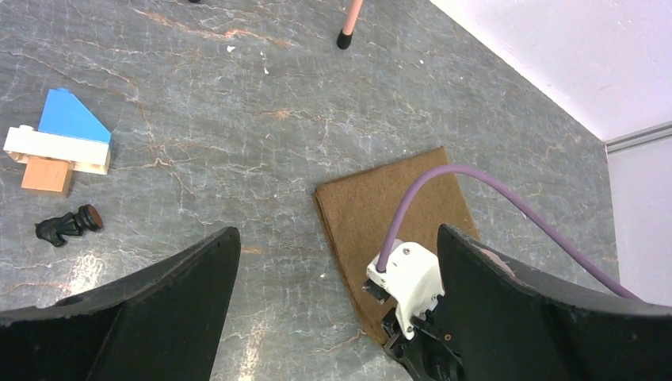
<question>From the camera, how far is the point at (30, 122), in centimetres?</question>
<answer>29.1 centimetres.</answer>
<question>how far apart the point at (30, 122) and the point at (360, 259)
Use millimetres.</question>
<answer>351 millimetres.</answer>
